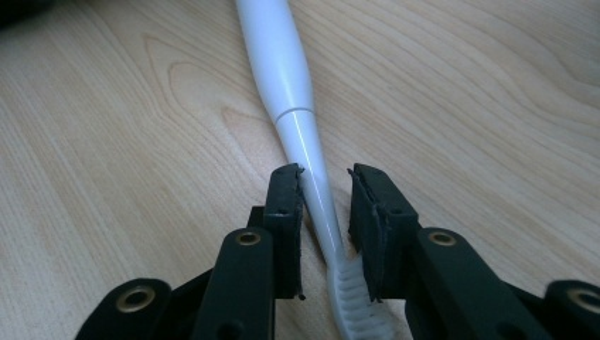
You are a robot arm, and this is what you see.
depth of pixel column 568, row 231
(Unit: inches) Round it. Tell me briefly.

Seen from the camera, pixel column 568, row 231 lies at a depth of 4 in.

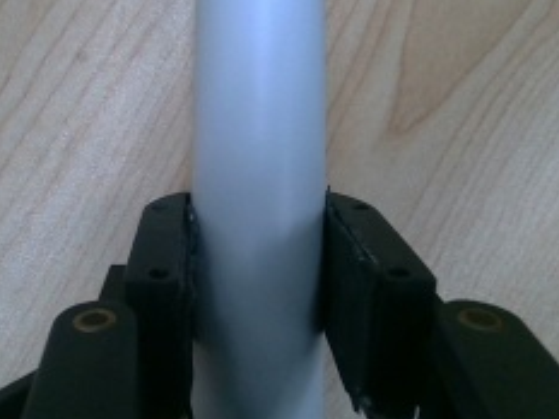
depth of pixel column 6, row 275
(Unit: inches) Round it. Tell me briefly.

Seen from the camera, pixel column 6, row 275 lies at a depth of 4 in.

